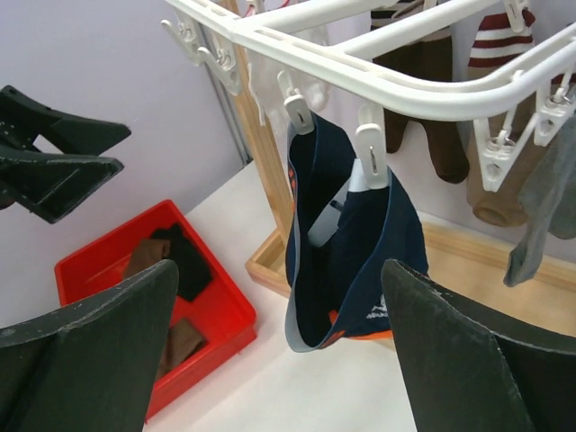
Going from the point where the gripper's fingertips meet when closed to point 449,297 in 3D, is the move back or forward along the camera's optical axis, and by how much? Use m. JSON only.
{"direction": "back", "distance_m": 0.047}

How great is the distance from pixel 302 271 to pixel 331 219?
6.7cm

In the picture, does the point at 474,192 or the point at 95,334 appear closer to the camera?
the point at 95,334

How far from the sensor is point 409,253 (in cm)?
25.2

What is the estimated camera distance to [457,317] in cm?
8.7

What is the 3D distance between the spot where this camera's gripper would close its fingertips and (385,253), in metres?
0.098

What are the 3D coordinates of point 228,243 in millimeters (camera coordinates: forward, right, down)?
(812, -137, 56)

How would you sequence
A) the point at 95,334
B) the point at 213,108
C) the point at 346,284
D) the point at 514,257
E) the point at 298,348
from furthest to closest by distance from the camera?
the point at 213,108
the point at 514,257
the point at 346,284
the point at 298,348
the point at 95,334

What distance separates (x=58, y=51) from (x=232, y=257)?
1.723ft

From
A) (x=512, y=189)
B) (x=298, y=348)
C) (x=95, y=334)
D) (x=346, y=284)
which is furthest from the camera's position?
(x=512, y=189)

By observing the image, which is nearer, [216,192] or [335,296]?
[335,296]

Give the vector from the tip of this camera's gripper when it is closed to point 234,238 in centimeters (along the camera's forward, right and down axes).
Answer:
(67.0, -12.0, 2.4)

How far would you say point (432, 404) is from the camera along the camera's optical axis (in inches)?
3.90

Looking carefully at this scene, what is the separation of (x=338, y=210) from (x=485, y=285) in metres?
0.424

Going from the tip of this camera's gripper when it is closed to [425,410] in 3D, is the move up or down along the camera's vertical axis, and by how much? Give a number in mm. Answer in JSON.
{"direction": "down", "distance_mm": 37}

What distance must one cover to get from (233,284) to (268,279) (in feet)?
0.241

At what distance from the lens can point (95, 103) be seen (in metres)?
0.740

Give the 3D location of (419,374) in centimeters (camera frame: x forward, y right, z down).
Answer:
(10.8, 4.1, 4.8)

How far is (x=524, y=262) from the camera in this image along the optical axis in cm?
38.2

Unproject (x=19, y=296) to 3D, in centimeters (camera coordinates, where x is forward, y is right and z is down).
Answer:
(76.4, -58.9, 17.0)

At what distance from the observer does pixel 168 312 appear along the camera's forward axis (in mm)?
137

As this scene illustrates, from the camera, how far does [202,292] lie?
0.718m

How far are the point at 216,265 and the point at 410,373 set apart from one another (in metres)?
0.575

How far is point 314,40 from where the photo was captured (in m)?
0.495

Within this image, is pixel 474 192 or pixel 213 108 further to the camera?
pixel 213 108

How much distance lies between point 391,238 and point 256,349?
455mm

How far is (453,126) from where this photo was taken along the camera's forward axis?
54.1cm
